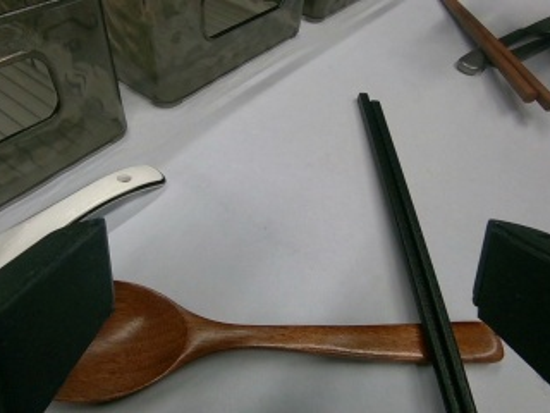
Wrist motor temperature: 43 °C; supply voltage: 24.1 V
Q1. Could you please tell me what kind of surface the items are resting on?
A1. A plain, pale surface

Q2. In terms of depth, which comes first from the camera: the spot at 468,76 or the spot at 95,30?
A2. the spot at 95,30

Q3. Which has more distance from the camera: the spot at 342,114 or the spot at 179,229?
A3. the spot at 342,114

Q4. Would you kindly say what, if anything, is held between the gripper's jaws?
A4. Nothing appears to be held

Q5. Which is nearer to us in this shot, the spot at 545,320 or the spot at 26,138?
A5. the spot at 545,320

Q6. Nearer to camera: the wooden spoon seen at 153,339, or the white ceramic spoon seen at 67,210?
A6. the wooden spoon

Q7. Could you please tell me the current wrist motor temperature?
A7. The wrist motor temperature is 43 °C.

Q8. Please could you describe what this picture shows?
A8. Two dark gripper jaws frame a pale surface with a brown wooden spoon, dark chopsticks lying across its handle, a white handle with a hole, brown sticks in a corner and smoky see-through bins at the back.

